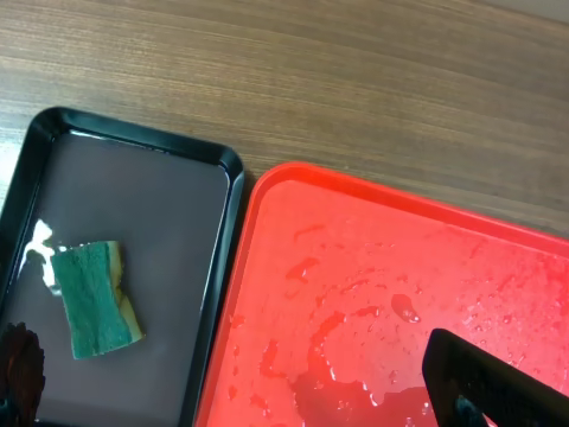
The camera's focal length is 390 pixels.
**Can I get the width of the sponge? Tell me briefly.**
Best guess: 47 mm.

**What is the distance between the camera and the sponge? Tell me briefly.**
Around 314 mm.

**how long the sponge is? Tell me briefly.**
90 mm or so.

